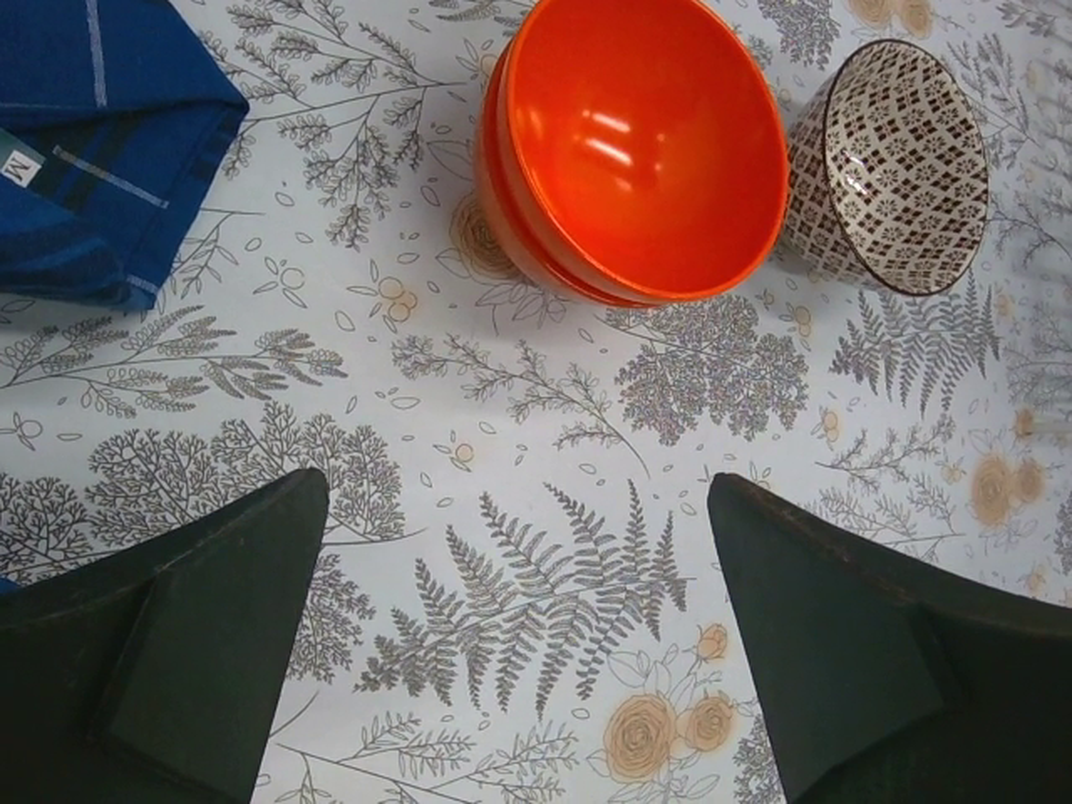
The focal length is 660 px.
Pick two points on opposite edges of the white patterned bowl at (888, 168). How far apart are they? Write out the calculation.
Real size ≈ 10.9 cm
Opposite edges: (883, 284), (897, 41)
Size in pixels = √((897 - 883)² + (284 - 41)²) = 243 px
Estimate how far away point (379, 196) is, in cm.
25.6
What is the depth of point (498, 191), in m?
0.21
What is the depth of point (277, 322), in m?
0.24
